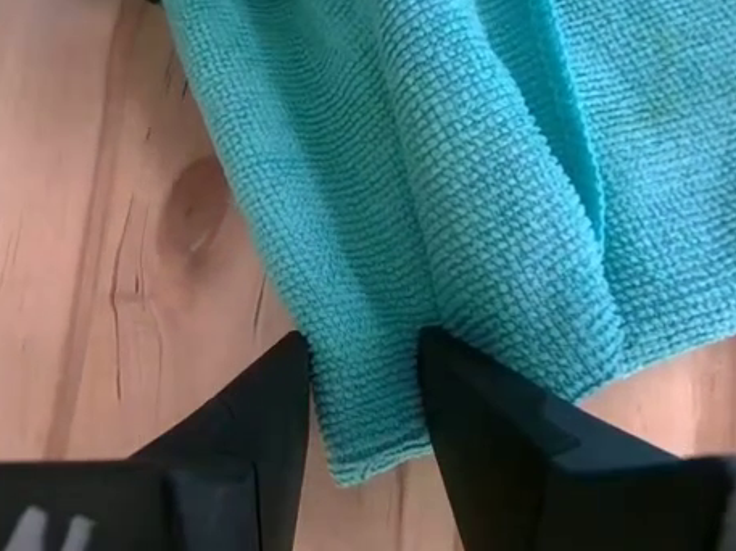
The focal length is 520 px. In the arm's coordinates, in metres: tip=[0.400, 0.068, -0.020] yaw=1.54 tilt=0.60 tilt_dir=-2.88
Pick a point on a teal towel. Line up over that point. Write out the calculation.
Teal towel: pixel (524, 142)
Going straight down, the gripper lands at: (365, 351)
Gap right in the image ≈ 0.031 m
Gap up in the image ≈ 0.037 m
Image right, in the arm's axes = (cos(yaw), sin(yaw)) = (cos(1.54), sin(1.54)) = (0.031, 1.000)
Image up, in the arm's axes = (-sin(yaw), cos(yaw)) = (-1.000, 0.031)
Move = gap right · image right + gap up · image up = 0.031 · (0.031, 1.000) + 0.037 · (-1.000, 0.031) = (-0.036, 0.032) m
Target = tip + move = (0.400, 0.068) + (-0.036, 0.032) = (0.364, 0.100) m
Length of the move = √((-0.036)² + 0.032²) = 0.048 m
Lined up to begin with (within 0.02 m)? 0.048 ≥ 0.02, so no
